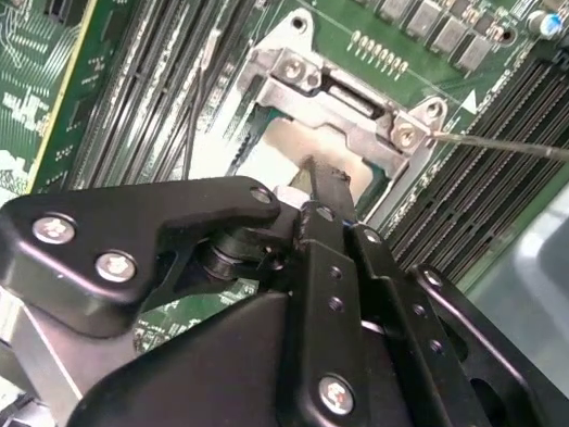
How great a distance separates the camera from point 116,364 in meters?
0.07

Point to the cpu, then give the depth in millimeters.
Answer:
[288,152], 155 millimeters

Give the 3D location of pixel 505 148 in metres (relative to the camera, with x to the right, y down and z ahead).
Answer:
(0.062, -0.018, 0.118)

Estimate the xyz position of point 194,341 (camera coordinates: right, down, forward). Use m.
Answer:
(-0.014, 0.020, 0.068)

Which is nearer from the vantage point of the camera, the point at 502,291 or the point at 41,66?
the point at 41,66

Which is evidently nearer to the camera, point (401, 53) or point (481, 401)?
point (481, 401)

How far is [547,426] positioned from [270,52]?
0.418 feet

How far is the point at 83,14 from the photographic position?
143 mm

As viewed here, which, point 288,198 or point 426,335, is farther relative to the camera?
point 288,198

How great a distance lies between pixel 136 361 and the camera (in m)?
0.06

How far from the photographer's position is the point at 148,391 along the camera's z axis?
2.24 inches

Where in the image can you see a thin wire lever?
(532, 148)

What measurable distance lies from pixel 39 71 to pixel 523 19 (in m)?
0.17

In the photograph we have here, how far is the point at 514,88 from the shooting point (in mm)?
148

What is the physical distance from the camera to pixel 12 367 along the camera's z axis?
76 mm

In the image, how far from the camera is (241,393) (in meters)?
0.06

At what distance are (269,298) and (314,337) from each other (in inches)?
0.65

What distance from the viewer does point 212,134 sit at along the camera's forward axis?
158 millimetres
